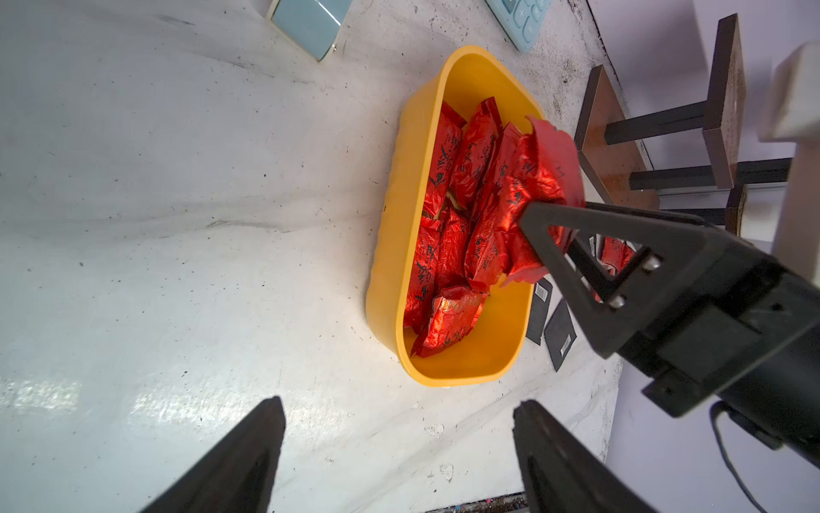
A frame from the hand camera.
Query: Based on this wrist cam shot, is the red tea bag at (425,260) left of where the TCP is now? Reply YES or NO.
Result: NO
Query: If the gripper were to line up with the red sachet at (457,303), would it shift left or right?
Result: right
Query: what's the forward distance to the red sachet at (457,303) from the fingertips along the gripper's pointing direction
(Unit: cm)
Result: 13.9 centimetres
Query: Robot self-check: advance 33 centimetres in gripper direction; still short of the red tea bag at (425,260)? Reply YES or NO.
Result: NO
